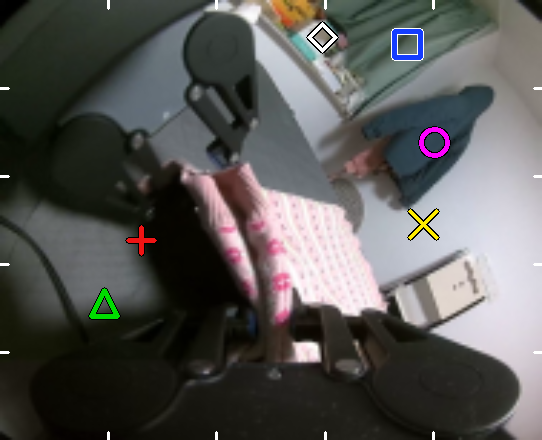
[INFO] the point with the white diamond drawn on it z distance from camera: 0.842 m
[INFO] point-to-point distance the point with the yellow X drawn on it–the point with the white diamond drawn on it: 1.271 m
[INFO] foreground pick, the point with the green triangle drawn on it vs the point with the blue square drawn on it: the point with the green triangle drawn on it
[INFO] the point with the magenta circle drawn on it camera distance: 1.107 m
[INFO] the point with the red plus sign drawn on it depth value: 0.169 m
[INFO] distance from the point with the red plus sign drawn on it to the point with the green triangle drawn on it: 0.058 m
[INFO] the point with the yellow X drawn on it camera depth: 1.460 m
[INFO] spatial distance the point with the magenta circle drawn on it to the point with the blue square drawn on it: 0.622 m
